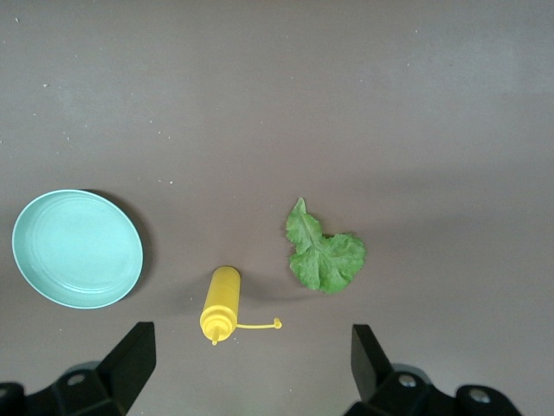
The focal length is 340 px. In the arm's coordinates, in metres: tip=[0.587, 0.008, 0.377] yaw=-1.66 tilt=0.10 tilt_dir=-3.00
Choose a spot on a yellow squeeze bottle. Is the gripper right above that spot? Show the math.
Yellow squeeze bottle: at (218, 318)
Where the gripper would land: (264, 196)
Gap right in the picture ≈ -0.061 m
Gap up in the picture ≈ -0.131 m
Picture right, in the arm's axes = (cos(yaw), sin(yaw)) = (cos(-1.66), sin(-1.66)) = (-0.089, -0.996)
Picture up, in the arm's axes = (-sin(yaw), cos(yaw)) = (0.996, -0.089)
Move = gap right * picture right + gap up * picture up = -0.061 * (-0.089, -0.996) + (-0.131) * (0.996, -0.089) = (-0.125, 0.072) m
Target = tip + move = (0.587, 0.008) + (-0.125, 0.072) = (0.462, 0.080) m
Distance to move = sqrt((-0.125)^2 + 0.072^2) = 0.144 m
Lined up (within 0.02 m)? 0.144 >= 0.02, so no
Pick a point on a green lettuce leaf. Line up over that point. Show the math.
Green lettuce leaf: at (325, 263)
Where the gripper would land: (264, 196)
Gap right in the picture ≈ 0.099 m
Gap up in the picture ≈ -0.114 m
Picture right, in the arm's axes = (cos(yaw), sin(yaw)) = (cos(-1.66), sin(-1.66)) = (-0.089, -0.996)
Picture up, in the arm's axes = (-sin(yaw), cos(yaw)) = (0.996, -0.089)
Move = gap right * picture right + gap up * picture up = 0.099 * (-0.089, -0.996) + (-0.114) * (0.996, -0.089) = (-0.122, -0.088) m
Target = tip + move = (0.587, 0.008) + (-0.122, -0.088) = (0.465, -0.080) m
Distance to move = sqrt((-0.122)^2 + (-0.088)^2) = 0.150 m
Lined up to begin with (within 0.02 m)? 0.150 >= 0.02, so no
